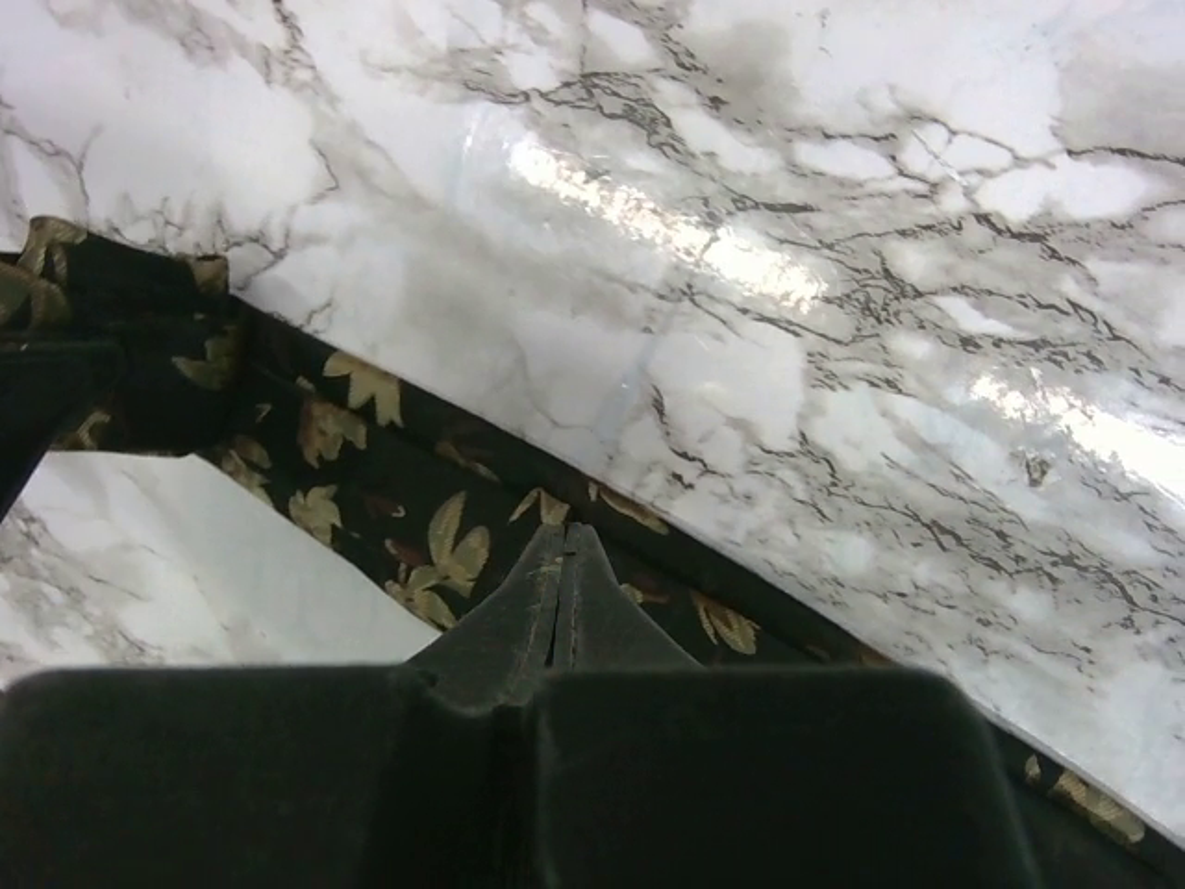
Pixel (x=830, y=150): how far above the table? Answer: 0mm
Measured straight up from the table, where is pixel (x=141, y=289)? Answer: 47mm
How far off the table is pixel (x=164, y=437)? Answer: 31mm
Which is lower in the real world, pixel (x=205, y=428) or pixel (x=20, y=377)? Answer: Pixel (x=205, y=428)
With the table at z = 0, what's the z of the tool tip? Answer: 54mm
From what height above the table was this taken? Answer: 190mm
